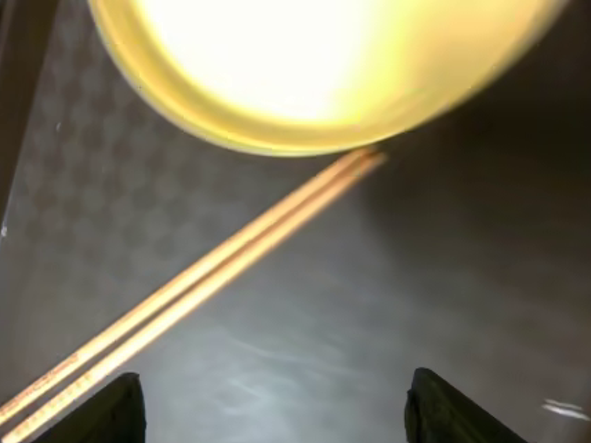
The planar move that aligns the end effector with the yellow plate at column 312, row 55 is 0.7 inches to the right and 2.6 inches up.
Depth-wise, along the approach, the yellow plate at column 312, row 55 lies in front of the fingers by 4.8 inches.
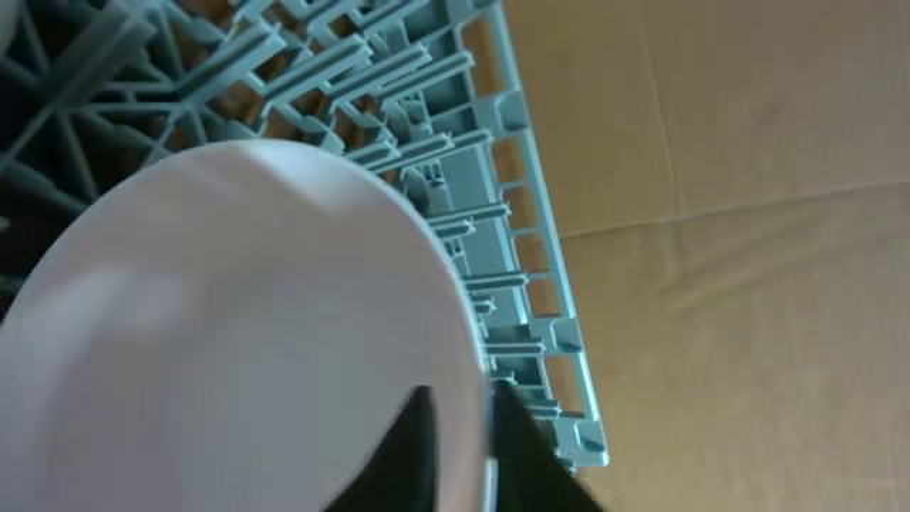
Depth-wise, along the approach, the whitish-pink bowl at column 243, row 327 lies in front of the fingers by 1.6 inches.
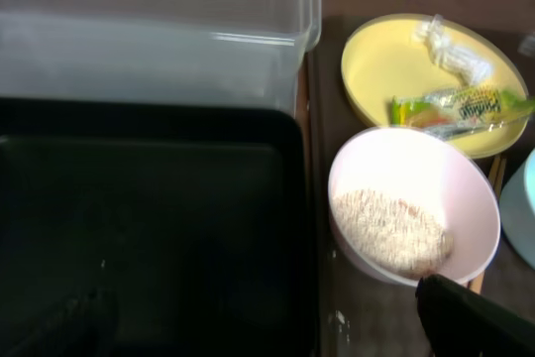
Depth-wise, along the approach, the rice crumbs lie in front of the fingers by 5.1 inches.
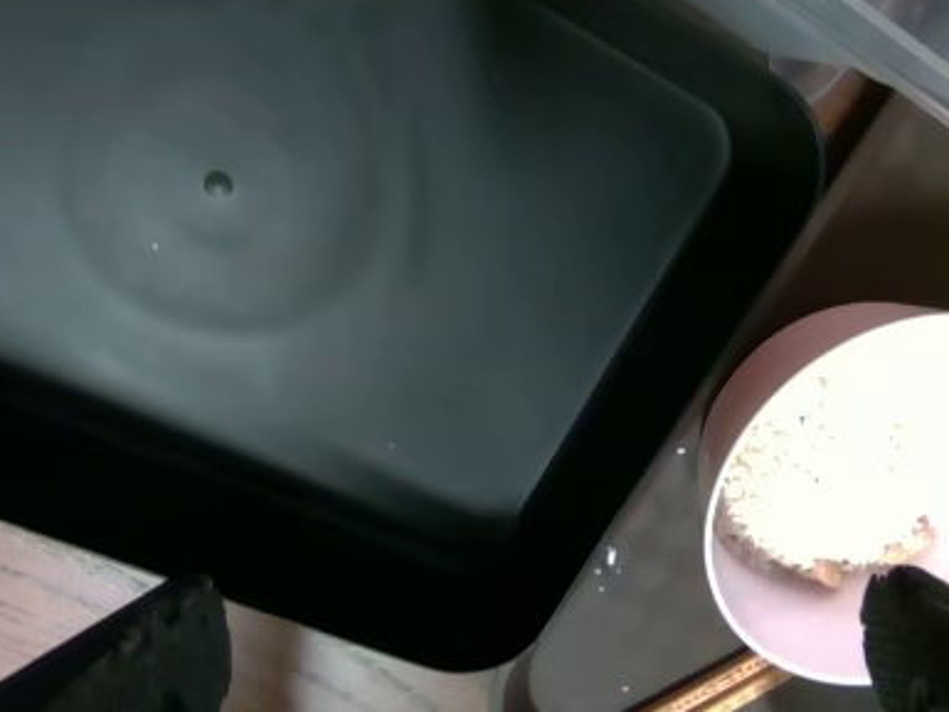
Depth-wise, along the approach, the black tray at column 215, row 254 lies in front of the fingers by 5.5 inches.
